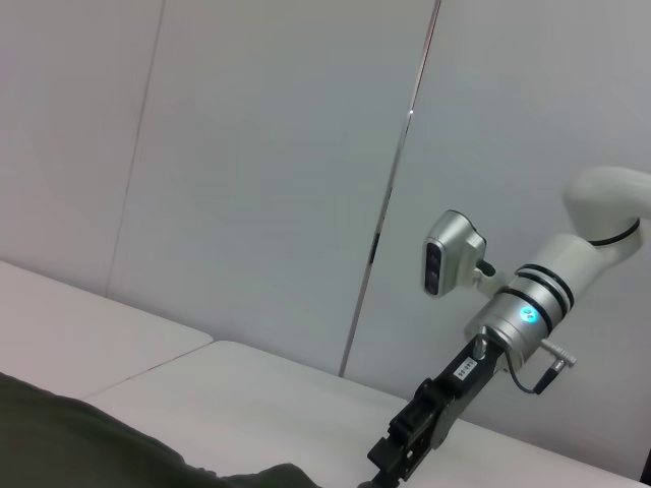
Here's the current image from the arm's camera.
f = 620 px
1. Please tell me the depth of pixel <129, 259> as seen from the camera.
About 905 mm.
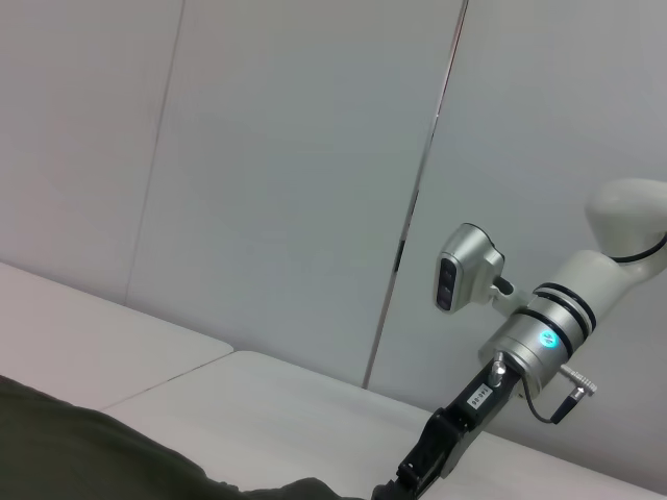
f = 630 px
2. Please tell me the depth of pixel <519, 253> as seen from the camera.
About 759 mm.
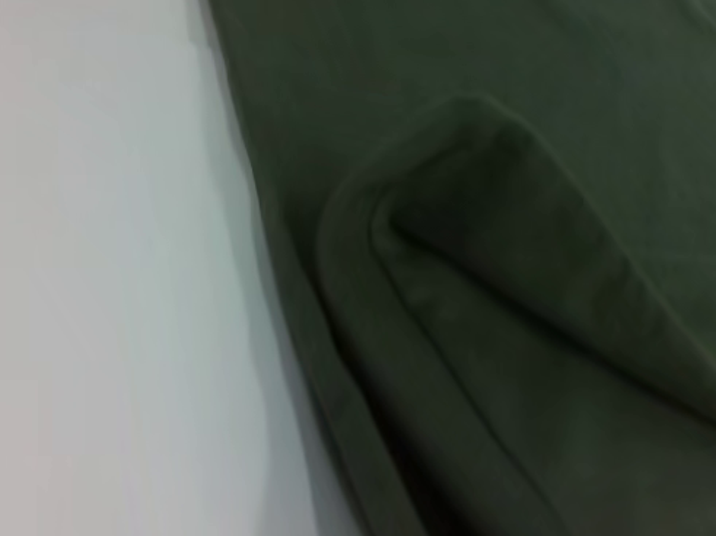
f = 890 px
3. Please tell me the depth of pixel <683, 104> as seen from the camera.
About 468 mm.
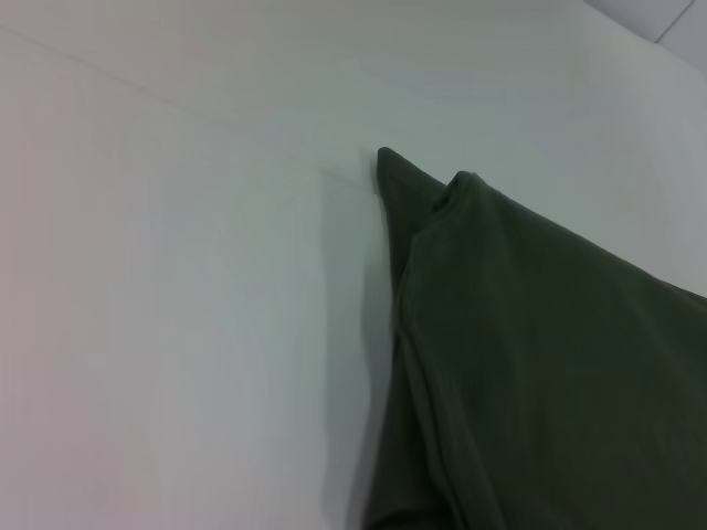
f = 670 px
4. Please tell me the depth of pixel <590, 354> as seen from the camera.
About 308 mm.
